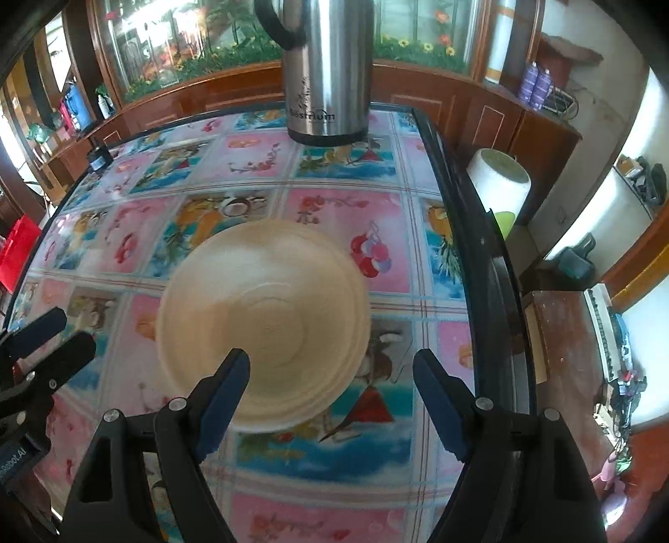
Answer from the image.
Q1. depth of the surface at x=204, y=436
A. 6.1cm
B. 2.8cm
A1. A

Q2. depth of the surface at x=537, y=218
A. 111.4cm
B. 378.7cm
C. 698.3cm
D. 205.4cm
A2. A

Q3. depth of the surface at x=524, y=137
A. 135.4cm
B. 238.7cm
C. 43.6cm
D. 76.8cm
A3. D

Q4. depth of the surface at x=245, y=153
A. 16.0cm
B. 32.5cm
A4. B

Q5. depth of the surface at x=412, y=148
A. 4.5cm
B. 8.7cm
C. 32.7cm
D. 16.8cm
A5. C

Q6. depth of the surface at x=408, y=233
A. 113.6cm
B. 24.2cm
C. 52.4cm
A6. B

